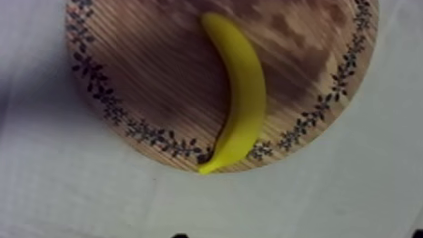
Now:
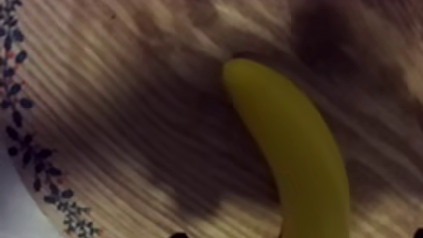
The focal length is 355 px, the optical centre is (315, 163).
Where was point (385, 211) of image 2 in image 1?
[285, 92]
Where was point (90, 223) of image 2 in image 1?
[121, 109]
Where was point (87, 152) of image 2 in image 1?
[125, 65]
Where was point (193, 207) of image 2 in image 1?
[181, 94]
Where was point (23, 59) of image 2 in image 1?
[90, 14]
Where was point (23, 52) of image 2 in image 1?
[91, 10]
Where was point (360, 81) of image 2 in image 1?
[263, 22]
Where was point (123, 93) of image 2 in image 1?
[147, 32]
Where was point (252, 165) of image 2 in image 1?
[212, 67]
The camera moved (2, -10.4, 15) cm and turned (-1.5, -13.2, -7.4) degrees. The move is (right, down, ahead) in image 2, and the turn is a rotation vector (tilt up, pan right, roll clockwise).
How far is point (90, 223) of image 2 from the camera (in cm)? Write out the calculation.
Match in image 1: (121, 109)
Lens distortion: too large to triangulate
Depth ≈ 15.4 cm
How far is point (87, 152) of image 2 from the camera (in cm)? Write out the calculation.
Match in image 1: (125, 65)
Lens distortion: too large to triangulate
Depth ≈ 14.2 cm
